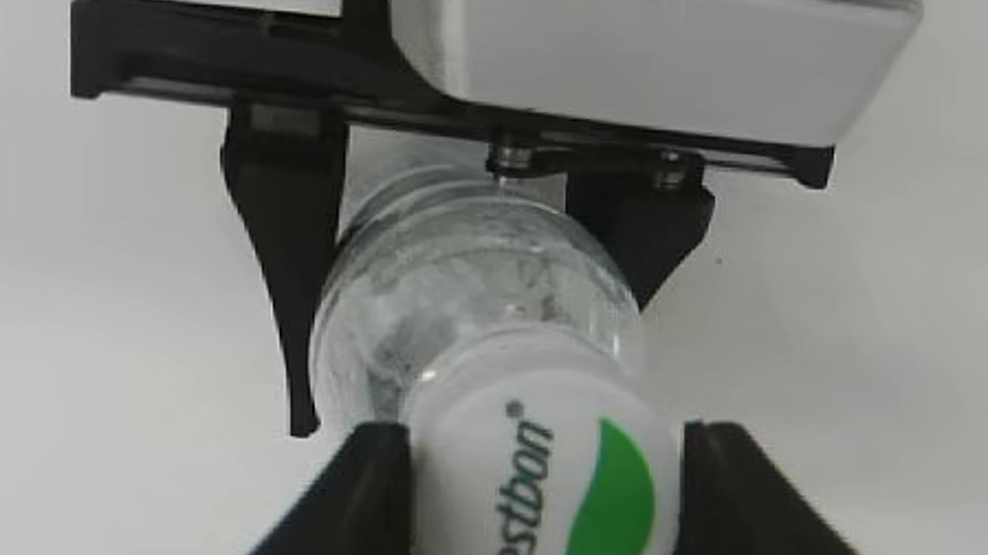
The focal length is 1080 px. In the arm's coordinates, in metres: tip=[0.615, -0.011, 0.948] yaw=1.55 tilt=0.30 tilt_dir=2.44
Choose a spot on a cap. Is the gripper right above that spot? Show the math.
Cap: at (549, 501)
Where the gripper would land: (549, 505)
Gap right in the picture ≈ -0.004 m
Gap up in the picture ≈ 0.007 m
Picture right, in the arm's axes = (cos(yaw), sin(yaw)) = (cos(1.55), sin(1.55)) = (0.021, 1.000)
Picture up, in the arm's axes = (-sin(yaw), cos(yaw)) = (-1.000, 0.021)
Move = gap right × picture right + gap up × picture up = -0.004 × (0.021, 1.000) + 0.007 × (-1.000, 0.021) = (-0.007, -0.004) m
Goal = tip + move = (0.615, -0.011) + (-0.007, -0.004) = (0.608, -0.015) m
Distance to move = √((-0.007)² + (-0.004)²) = 0.008 m
Lined up (within 0.02 m)? 0.008 < 0.02, so yes
